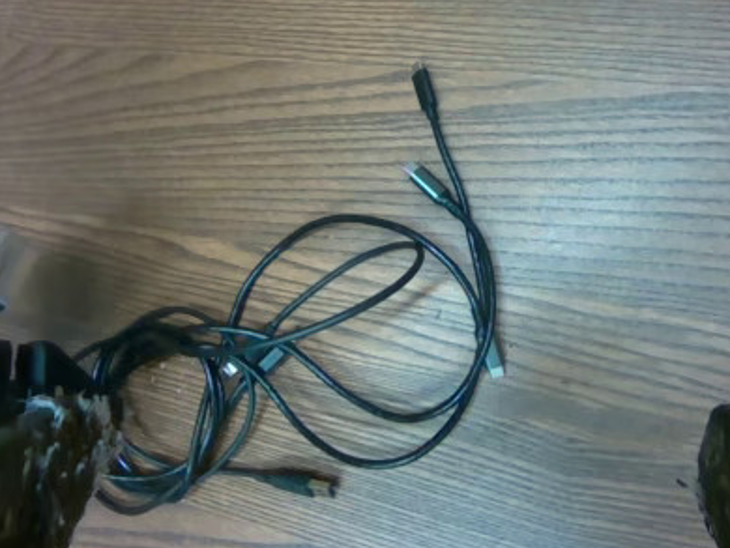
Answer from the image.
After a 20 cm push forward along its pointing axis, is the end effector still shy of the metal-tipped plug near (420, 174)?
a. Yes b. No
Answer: a. Yes
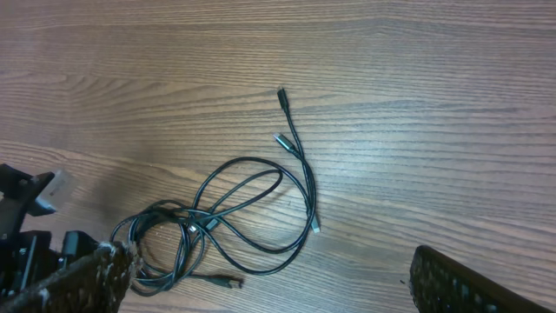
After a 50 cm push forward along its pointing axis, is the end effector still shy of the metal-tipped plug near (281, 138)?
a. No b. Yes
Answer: a. No
